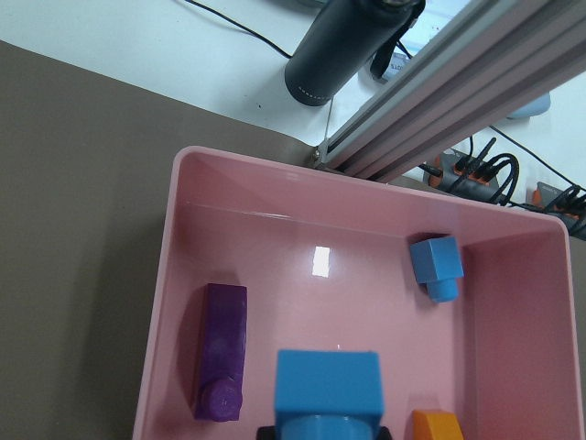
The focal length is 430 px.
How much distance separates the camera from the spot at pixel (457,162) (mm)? approximately 566mm
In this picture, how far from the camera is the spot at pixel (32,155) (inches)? approximately 12.9in
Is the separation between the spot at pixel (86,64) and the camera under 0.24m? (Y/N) N
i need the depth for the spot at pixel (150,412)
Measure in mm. approximately 313mm
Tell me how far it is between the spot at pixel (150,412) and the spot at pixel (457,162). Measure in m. approximately 0.465m
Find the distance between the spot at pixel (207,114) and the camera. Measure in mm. approximately 383mm
